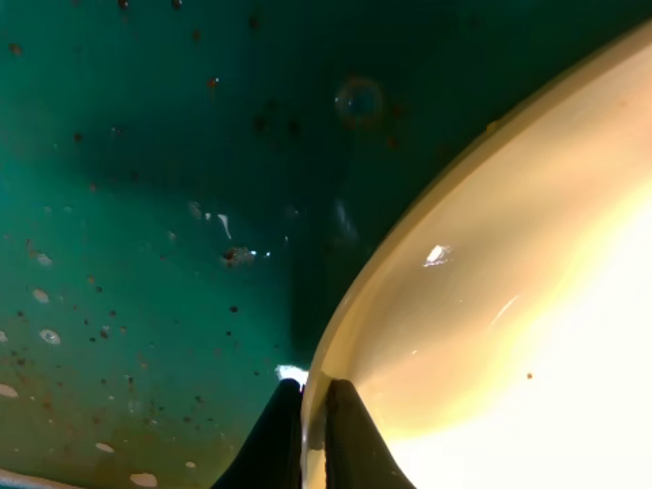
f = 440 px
(1) Tell me how far into the scene the point at (436,148) sits, measured from the camera. Give it in mm.
Solution: 78
(2) Tell me how far into the scene the speckled tray floor @ (82,204) sits, measured from the camera. Give it in mm.
Solution: 79
(3) Tell me how far into the scene the point at (55,107) sits, measured from the camera. Give it in mm.
Solution: 68
(4) Tell me how far into the scene the point at (512,428) sits, measured from the camera. Give it in mm.
Solution: 125
(5) Tell me how far into the scene the point at (546,207) sits, measured from the camera. Give it in mm.
Solution: 86
(6) Tell me how far into the scene the point at (519,237) sits, measured from the camera. Give it in mm.
Solution: 90
